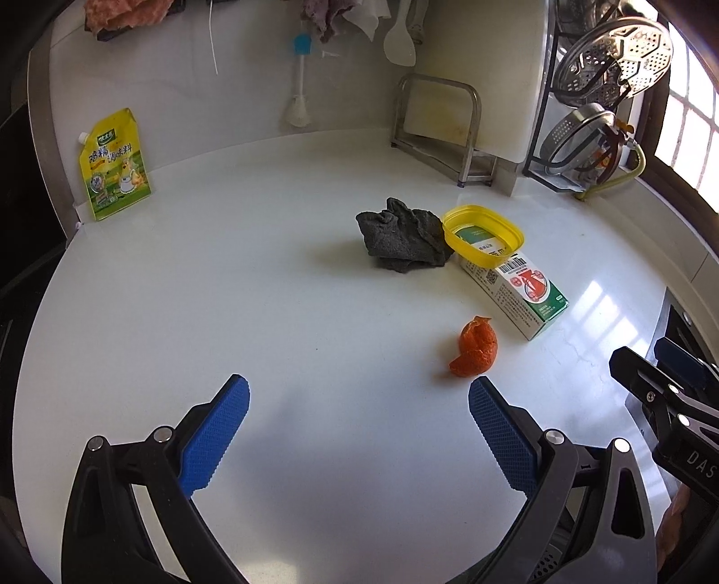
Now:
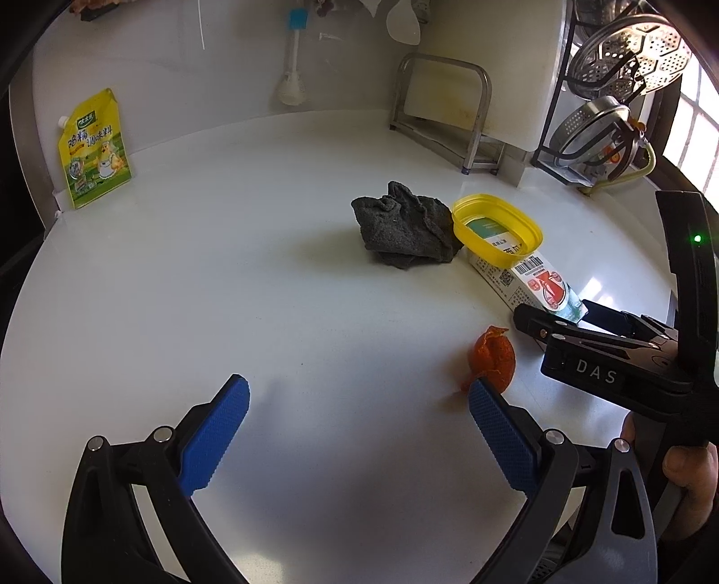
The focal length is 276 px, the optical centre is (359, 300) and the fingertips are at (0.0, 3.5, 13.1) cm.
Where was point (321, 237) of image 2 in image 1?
[330, 247]
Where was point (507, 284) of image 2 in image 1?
[493, 282]
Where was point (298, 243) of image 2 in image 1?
[307, 252]
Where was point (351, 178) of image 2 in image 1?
[354, 194]
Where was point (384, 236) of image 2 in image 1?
[384, 244]
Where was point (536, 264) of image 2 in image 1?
[519, 264]
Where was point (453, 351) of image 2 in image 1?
[444, 340]
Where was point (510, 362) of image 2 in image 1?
[492, 345]
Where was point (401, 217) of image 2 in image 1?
[399, 228]
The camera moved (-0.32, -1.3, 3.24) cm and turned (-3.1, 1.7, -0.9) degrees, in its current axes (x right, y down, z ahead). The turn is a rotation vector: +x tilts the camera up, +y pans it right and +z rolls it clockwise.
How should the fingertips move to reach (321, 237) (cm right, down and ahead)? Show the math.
In image 1: (330, 247)
Lens distortion: small
Without the rotation = (330, 247) rotated by (3.1, -1.7, 0.9) degrees = (322, 231)
Shift in y = 231 - 237 = -6 px, too small to triangulate
Depth ≈ 22.2 cm
Right of the camera = (x - centre x) × depth / focal length = (321 - 359) × 22.2 / 276 = -3.1 cm
Down from the camera = (y - centre y) × depth / focal length = (237 - 300) × 22.2 / 276 = -5.1 cm
From the fingertips = (right, down, depth) - fingertips = (-3.1, -5.1, 22.2) - (0.0, 3.5, 13.1) = (-3.1, -8.6, 9.1) cm
Would closing now pinch that exact spot? no
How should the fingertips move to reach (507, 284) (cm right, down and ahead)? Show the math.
In image 1: (493, 282)
Lens distortion: too large to triangulate
Depth ≈ 18.7 cm
Right of the camera ≈ 11.2 cm
Down from the camera ≈ -1.2 cm
From the fingertips = (right, down, depth) - fingertips = (11.2, -1.2, 18.7) - (0.0, 3.5, 13.1) = (11.2, -4.7, 5.6) cm
Would closing now pinch that exact spot? no
